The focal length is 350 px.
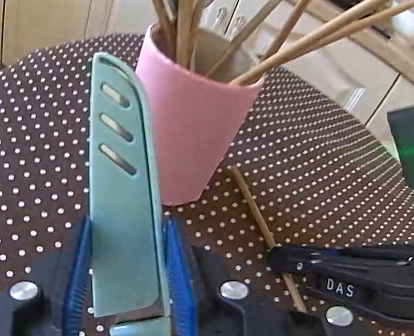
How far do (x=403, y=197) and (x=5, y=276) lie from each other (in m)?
0.44

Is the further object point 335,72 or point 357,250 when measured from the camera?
point 335,72

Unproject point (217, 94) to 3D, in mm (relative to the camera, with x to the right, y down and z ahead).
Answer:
(7, -40, 192)

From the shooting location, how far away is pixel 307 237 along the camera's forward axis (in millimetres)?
291

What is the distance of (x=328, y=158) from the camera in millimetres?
395

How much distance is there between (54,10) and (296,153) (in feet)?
3.13

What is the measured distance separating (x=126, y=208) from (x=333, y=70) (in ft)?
2.40

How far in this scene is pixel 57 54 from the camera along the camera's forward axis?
327 mm

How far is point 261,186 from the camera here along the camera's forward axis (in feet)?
1.02

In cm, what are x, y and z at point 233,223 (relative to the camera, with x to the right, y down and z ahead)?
(2.1, 4.3, 26.9)

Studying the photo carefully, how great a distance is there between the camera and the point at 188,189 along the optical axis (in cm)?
25.4

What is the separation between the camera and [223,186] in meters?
0.29

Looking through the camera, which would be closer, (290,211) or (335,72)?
(290,211)

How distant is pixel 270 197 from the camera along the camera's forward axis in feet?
1.01

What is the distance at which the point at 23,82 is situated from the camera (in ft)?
0.93

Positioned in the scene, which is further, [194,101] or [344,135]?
[344,135]

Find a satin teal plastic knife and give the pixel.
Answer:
[126,211]

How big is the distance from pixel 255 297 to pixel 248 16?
0.77 metres

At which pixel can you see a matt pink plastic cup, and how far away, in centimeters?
(194, 134), 21.2 centimeters
